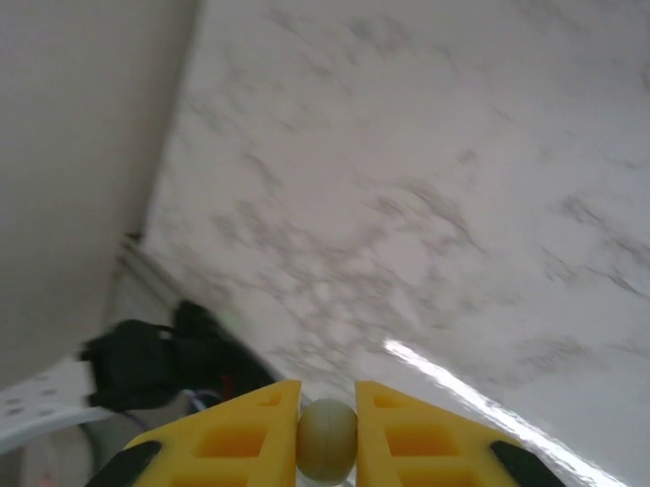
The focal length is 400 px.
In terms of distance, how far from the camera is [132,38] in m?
0.582

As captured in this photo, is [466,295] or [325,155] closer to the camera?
[466,295]

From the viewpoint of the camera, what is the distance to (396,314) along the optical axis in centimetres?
35.3

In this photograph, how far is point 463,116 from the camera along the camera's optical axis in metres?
0.324

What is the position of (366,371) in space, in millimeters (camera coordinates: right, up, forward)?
(37, -120, 370)

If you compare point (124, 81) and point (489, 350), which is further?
point (124, 81)

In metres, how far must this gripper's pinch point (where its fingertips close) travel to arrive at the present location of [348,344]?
0.298

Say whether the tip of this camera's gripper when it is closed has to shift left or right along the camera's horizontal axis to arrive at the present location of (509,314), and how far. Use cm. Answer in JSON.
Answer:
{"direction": "right", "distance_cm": 13.5}

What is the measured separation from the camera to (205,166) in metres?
0.548

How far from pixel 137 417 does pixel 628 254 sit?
670mm

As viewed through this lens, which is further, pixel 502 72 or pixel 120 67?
pixel 120 67

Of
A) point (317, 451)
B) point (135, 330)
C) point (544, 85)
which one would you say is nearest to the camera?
point (317, 451)

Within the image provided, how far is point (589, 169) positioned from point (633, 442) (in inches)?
6.94

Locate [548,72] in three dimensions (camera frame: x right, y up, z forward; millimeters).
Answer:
(161, 124, 285)

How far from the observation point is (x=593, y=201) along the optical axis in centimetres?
26.5

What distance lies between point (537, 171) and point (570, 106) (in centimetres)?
4.9

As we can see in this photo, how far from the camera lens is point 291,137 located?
17.58 inches

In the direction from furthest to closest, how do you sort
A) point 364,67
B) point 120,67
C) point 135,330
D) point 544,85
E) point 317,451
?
1. point 120,67
2. point 135,330
3. point 364,67
4. point 544,85
5. point 317,451

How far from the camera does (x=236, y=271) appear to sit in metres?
0.495

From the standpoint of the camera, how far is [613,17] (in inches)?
10.33

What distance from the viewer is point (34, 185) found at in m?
0.561

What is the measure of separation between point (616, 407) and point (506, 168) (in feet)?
0.578

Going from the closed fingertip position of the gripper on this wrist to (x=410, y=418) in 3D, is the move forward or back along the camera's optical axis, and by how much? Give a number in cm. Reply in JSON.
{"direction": "back", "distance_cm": 2.3}

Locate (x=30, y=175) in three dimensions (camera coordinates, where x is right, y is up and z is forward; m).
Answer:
(-0.417, 0.097, 0.554)

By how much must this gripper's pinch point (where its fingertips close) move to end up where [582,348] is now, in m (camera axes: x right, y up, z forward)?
(0.171, -0.035, 0.171)

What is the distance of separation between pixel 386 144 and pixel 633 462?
0.292 metres

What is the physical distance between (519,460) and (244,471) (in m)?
0.041
